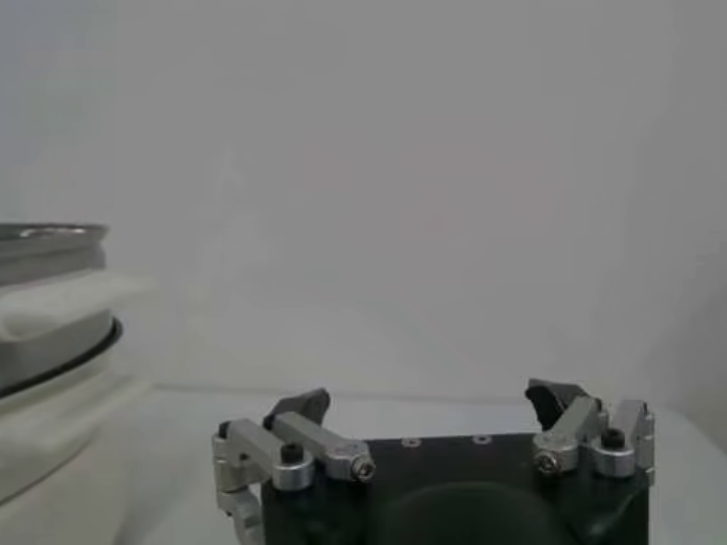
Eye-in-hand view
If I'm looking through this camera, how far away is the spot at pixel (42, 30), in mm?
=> ~586 mm.
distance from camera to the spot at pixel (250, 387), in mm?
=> ~626 mm.
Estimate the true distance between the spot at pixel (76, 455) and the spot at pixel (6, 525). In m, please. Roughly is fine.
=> ~0.05 m.
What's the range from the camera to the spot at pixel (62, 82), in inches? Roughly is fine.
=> ~23 in.
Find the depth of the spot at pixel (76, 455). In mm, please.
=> ~303 mm.
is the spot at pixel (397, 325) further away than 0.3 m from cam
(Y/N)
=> Y.
